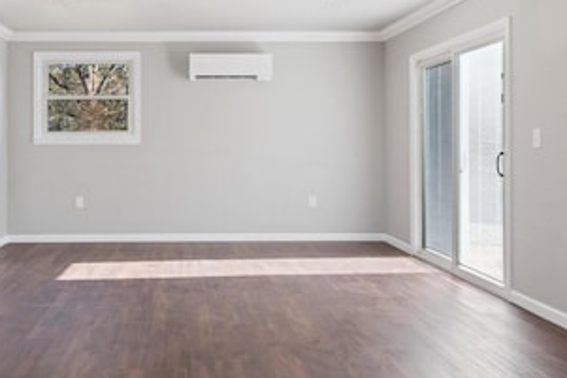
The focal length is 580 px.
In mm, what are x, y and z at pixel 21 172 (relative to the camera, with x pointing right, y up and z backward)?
(-3030, 190, -6293)

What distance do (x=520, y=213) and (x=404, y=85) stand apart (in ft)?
7.83

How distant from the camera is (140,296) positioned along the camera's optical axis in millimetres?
4271

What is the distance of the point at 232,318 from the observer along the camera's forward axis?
3.83m

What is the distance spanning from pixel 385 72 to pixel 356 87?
36 centimetres

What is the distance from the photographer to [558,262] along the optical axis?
4.04m

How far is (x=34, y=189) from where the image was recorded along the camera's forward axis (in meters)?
6.33

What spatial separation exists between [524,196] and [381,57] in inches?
122

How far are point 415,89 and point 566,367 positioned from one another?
3.47 m

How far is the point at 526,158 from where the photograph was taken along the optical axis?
4.34 m

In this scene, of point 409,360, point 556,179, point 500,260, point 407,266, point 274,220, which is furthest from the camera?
point 274,220

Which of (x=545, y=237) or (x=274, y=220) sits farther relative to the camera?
(x=274, y=220)

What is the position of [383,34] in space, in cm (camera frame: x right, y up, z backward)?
(110, 179, -685)

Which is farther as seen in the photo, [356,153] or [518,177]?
[356,153]

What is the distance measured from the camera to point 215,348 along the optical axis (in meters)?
3.25

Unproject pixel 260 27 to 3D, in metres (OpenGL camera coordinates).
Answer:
(-0.27, 1.81, -6.41)

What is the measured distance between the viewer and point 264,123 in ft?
22.3

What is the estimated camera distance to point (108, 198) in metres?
6.51

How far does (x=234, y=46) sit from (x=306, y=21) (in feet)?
3.05

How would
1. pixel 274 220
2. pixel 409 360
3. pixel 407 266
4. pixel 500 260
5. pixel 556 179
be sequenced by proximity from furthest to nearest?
pixel 274 220, pixel 407 266, pixel 500 260, pixel 556 179, pixel 409 360

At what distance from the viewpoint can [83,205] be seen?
6461 millimetres

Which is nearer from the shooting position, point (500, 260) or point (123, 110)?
point (500, 260)

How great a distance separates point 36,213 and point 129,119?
1.53 m
